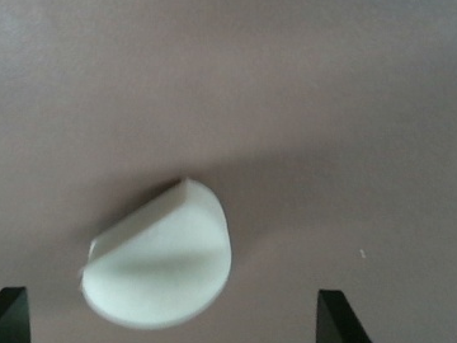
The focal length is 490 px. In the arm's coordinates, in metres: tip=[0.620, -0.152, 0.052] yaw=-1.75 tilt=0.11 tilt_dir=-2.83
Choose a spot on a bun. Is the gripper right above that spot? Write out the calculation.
Bun: at (158, 267)
Going straight down, the gripper lands at: (173, 266)
Error right in the picture ~ -0.006 m
Error up in the picture ~ 0.000 m
Picture right, in the arm's axes = (cos(yaw), sin(yaw)) = (cos(-1.75), sin(-1.75)) = (-0.178, -0.984)
Picture up, in the arm's axes = (-sin(yaw), cos(yaw)) = (0.984, -0.178)
Move = error right * picture right + error up * picture up = -0.006 * (-0.178, -0.984) + 0.000 * (0.984, -0.178) = (0.001, 0.006) m
Goal = tip + move = (0.620, -0.152) + (0.001, 0.006) = (0.621, -0.146) m
Length of the move = sqrt(0.001**2 + 0.006**2) = 0.006 m
Lined up (within 0.02 m)? 0.006 < 0.02, so yes
